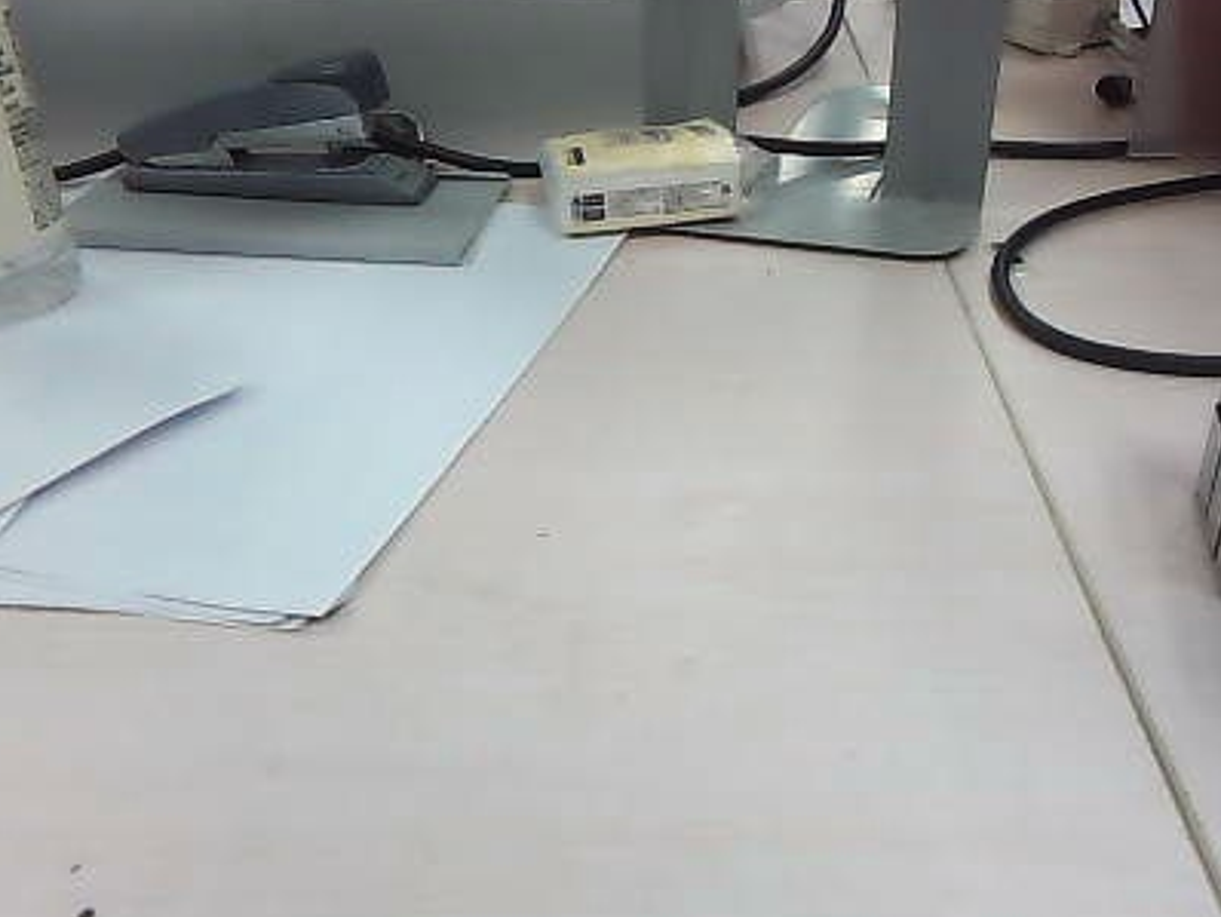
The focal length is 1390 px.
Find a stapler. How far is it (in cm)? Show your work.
Location: (283, 136)
Endpoints: (277, 72), (277, 197)
Apparent size = 197 - 72 = 125 px
Actual size ≈ 5.2 cm
Depth = focal length * actual size / apparent size = 1390 * 5.2 / 125 = 57.8 cm
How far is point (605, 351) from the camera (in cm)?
49.2
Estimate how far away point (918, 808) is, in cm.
30.5
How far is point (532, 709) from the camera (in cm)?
33.3
